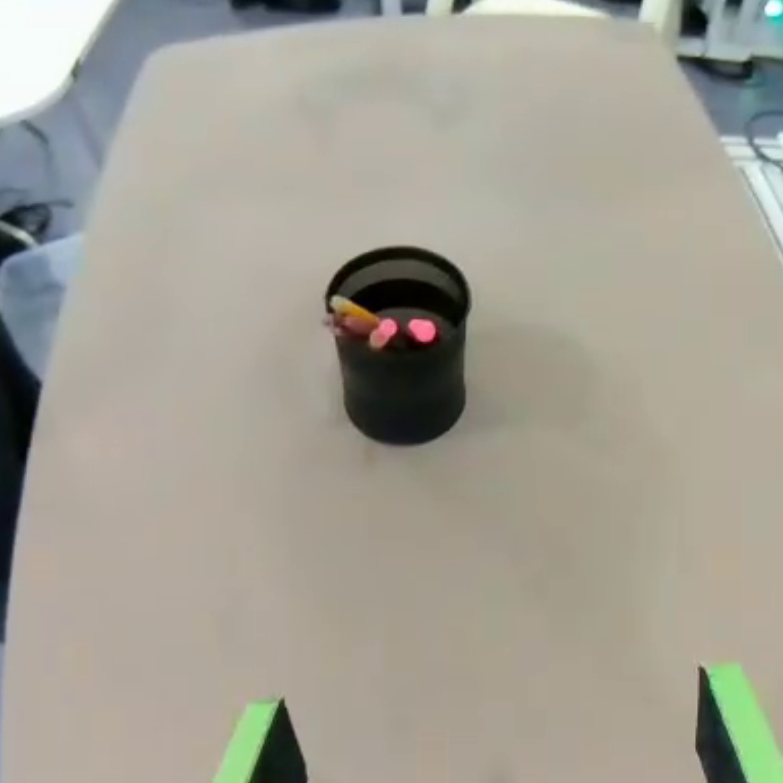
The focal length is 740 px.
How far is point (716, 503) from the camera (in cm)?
46.9
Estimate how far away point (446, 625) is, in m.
0.425
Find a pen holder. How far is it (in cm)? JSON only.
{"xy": [401, 371], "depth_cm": 40.3}
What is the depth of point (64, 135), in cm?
202.7
